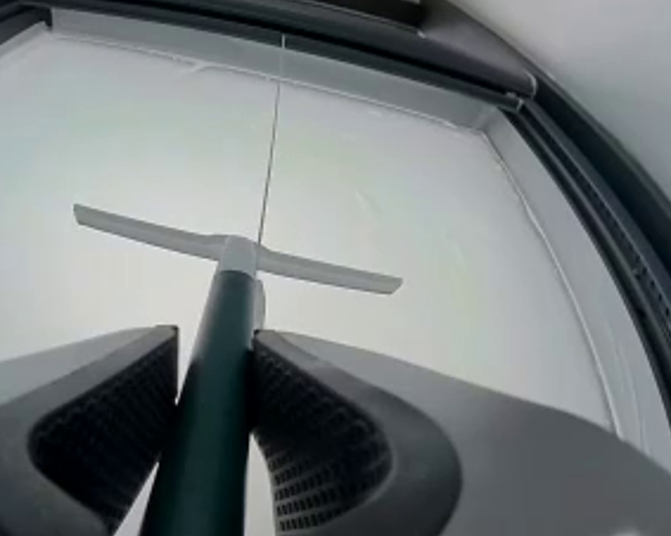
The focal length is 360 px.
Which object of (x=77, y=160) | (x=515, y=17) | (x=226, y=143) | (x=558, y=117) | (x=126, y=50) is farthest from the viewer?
(x=515, y=17)

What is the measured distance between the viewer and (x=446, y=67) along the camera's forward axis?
446mm

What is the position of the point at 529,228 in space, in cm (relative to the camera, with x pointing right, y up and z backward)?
(23.3, 3.7, -43.2)

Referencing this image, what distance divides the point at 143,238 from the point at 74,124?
0.583 ft

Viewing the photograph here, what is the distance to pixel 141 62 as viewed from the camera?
38.5 cm

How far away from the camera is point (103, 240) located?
0.744 ft

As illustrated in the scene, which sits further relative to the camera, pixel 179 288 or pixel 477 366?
pixel 477 366

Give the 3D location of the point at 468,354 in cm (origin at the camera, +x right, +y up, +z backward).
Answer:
(10.2, -6.8, -29.1)

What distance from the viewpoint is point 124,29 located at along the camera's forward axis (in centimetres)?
37.1

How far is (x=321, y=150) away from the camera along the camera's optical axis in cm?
38.8

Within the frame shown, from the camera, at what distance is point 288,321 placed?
0.825ft

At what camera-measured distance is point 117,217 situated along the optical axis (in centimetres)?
23.4

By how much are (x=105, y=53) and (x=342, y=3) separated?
817 millimetres

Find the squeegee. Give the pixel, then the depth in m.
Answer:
[219,354], 0.113 m

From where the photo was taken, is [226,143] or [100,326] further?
[226,143]

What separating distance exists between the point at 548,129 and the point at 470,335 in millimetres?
308

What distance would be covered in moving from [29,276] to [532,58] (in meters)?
0.786

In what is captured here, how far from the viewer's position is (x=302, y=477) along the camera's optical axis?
94 millimetres
